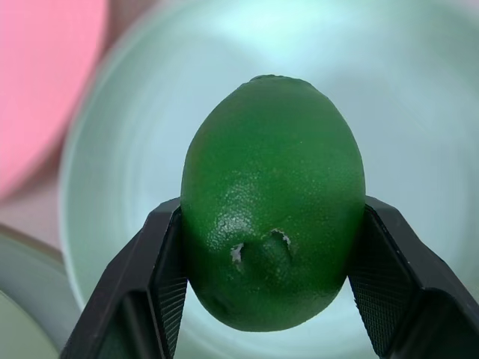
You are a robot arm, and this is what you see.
Query: Teleop here, how wide is the green fruit so I can set the jaws?
A) 3 cm
B) 15 cm
C) 5 cm
D) 8 cm
Result: C
Query: Please estimate the real-world length of the green fruit, taking its longest visible dimension.
A) 12 cm
B) 7 cm
Result: B
Query: Let me know the depth of the green fruit.
A) 7 cm
B) 10 cm
Result: A
